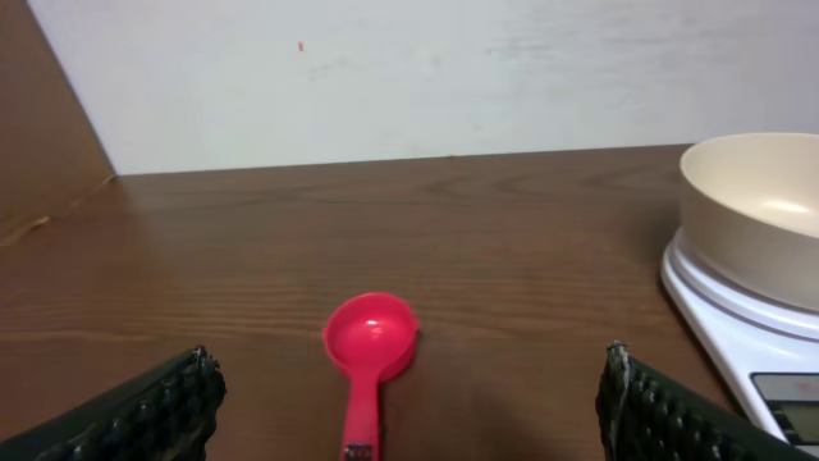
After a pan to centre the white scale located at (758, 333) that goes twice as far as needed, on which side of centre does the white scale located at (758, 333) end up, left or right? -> left
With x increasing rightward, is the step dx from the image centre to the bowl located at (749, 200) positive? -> yes
